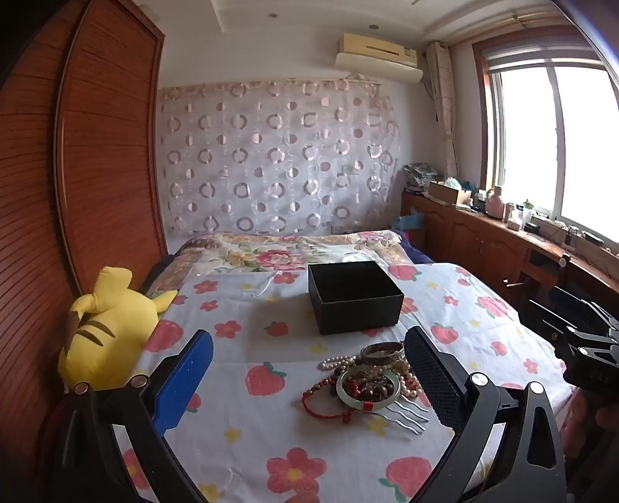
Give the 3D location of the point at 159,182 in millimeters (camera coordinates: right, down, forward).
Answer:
(-1423, -768, 1847)

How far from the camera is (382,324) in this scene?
0.344 m

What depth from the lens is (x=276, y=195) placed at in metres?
2.113

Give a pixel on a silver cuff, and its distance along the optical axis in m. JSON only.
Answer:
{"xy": [382, 354], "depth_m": 0.276}

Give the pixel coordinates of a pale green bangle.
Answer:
(368, 389)

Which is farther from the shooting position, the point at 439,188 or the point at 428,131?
the point at 428,131

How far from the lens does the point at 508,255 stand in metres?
1.071

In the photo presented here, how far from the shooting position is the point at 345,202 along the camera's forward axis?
2.226 meters

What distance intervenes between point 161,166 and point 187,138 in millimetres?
368

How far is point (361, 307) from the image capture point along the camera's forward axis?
0.324 m

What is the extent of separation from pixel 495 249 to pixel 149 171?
6.857ft

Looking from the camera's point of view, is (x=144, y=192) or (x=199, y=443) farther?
(x=144, y=192)

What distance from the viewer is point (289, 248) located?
1.393m

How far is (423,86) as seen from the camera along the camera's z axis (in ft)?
5.944

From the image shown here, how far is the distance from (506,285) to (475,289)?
674 millimetres

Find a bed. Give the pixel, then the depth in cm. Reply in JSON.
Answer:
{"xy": [271, 445], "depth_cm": 18.1}

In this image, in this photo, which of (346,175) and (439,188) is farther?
(346,175)

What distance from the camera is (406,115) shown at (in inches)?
76.30

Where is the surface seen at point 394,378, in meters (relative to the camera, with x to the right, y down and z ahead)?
(0.097, 0.131, 0.235)

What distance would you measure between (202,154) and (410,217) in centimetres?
194.0
